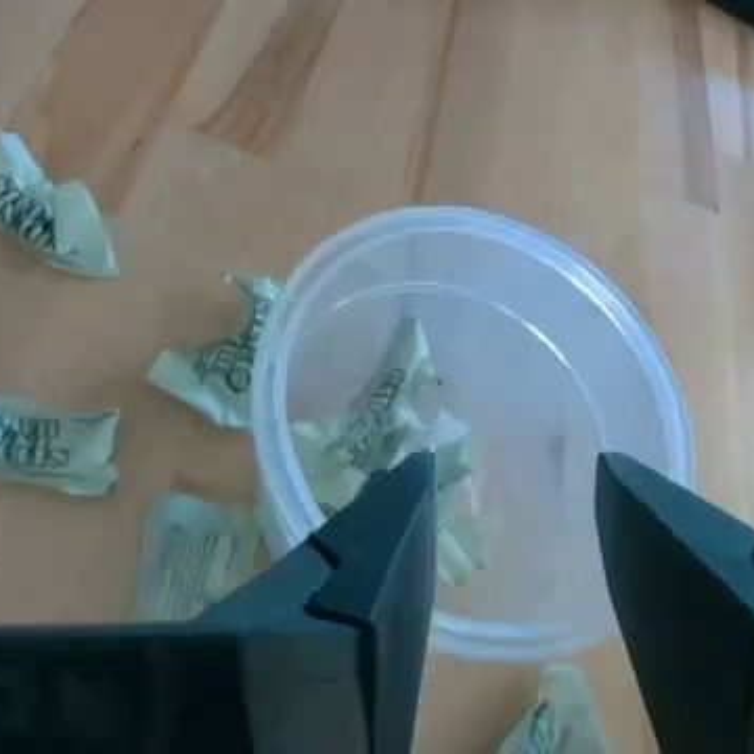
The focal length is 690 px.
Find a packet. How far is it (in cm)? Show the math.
Pixel: (45, 212)
Opposite edges: (23, 243), (69, 181)
Size in the image = √((69 - 23)² + (243 - 181)²) = 77 px
Physical size ≈ 2.4 cm
Depth = focal length · physical size / size in the image = 690 · 2.4 / 77 = 21.5 cm
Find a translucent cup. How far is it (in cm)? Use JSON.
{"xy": [551, 367], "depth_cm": 20.0}
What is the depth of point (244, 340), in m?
0.218
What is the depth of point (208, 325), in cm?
22.2
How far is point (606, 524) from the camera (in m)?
0.099
